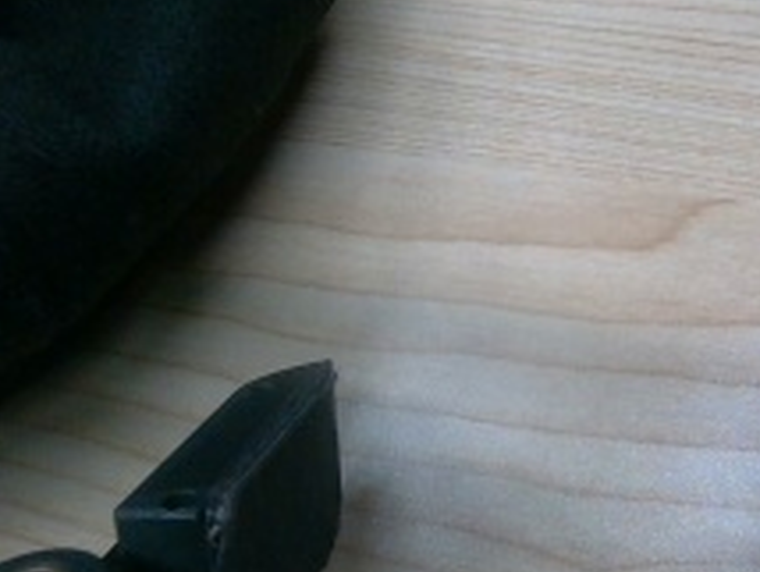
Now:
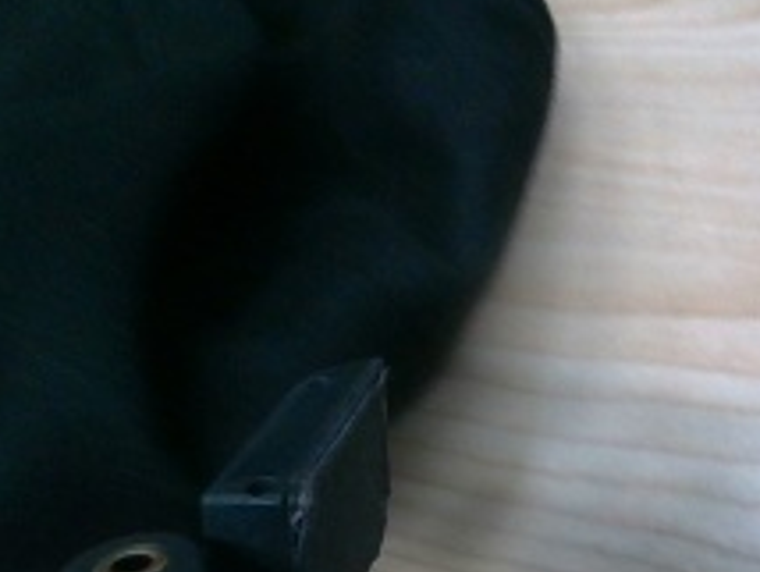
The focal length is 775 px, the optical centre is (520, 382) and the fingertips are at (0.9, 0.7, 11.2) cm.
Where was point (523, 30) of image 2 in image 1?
out of view
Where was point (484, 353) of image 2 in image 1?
[245, 286]
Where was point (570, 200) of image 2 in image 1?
[381, 99]
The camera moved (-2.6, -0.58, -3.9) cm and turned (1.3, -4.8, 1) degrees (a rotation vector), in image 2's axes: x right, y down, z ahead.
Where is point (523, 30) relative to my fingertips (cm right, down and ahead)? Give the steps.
In image 1: out of view, so can't triangulate
Depth ≈ 19.2 cm
Right of the camera = (x - centre x) * depth / focal length = (523 - 520) * 19.2 / 775 = 0.1 cm
Down from the camera = (y - centre y) * depth / focal length = (30 - 382) * 19.2 / 775 = -8.7 cm
Offset = (right, down, depth) - fingertips = (0.1, -8.7, 19.2) - (0.9, 0.7, 11.2) = (-0.8, -9.4, 8.0) cm
Between the fingers? no
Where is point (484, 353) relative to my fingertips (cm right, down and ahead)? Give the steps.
In image 1: (245, 286)
Lens distortion: small
Corrected for the turn = (245, 286) rotated by (-1.3, 4.8, -1) degrees = (315, 310)
Shift in x = 315 - 484 = -169 px
Pixels from centre = 315 - 520 = -205 px
Depth = (focal length * move right - pixels from centre * move ahead) / shift = (775 * (-2.6) - (-205) * (-3.9)) / (-169) = (-2015 - 799.5) / (-169) = -2814.5 / (-169) = 16.7 cm
Right of the camera = (x - centre x) * depth / focal length = (484 - 520) * 16.7 / 775 = -0.8 cm
Down from the camera = (y - centre y) * depth / focal length = (353 - 382) * 16.7 / 775 = -0.6 cm
Offset = (right, down, depth) - fingertips = (-0.8, -0.6, 16.7) - (0.9, 0.7, 11.2) = (-1.7, -1.3, 5.5) cm
Between the fingers? no
